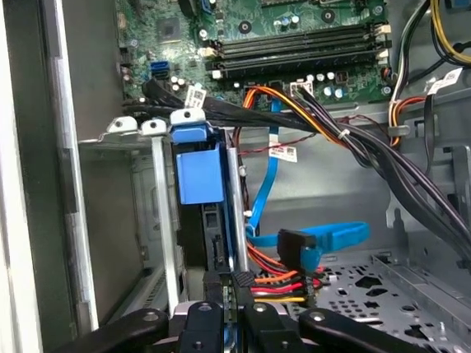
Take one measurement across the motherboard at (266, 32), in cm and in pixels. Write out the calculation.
True size: about 24.3 cm
Opposite edges: (118, 32), (389, 32)
Size in pixels = 389 - 118 = 271 px
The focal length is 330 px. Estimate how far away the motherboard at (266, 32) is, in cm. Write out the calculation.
Depth = focal length * true size / size in pixels = 330 * 24.3 / 271 = 29.6 cm
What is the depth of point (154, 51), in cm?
31.0
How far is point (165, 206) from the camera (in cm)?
17.1
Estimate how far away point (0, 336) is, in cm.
35.3
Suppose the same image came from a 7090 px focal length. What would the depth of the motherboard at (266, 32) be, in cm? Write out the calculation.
Depth = focal length * true size / size in pixels = 7090 * 24.3 / 271 = 635.7 cm
